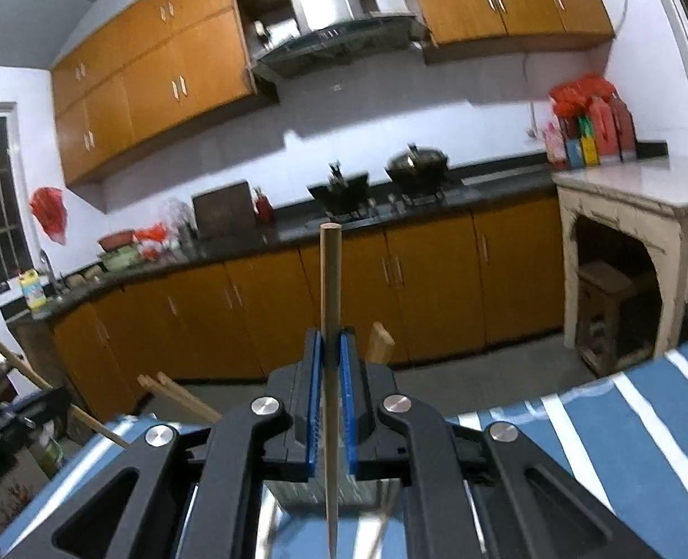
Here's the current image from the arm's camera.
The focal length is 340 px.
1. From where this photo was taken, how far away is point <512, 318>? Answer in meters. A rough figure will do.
approx. 1.5 m
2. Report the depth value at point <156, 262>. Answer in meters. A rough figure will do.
approx. 1.8 m
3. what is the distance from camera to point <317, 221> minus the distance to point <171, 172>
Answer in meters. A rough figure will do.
approx. -0.4 m
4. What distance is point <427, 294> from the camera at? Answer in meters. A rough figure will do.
approx. 1.5 m
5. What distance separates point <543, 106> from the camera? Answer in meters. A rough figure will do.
approx. 1.6 m
